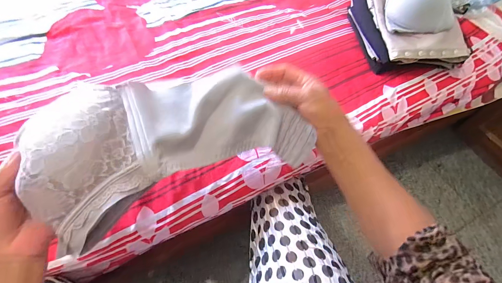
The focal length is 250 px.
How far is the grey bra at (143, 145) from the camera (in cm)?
31.3
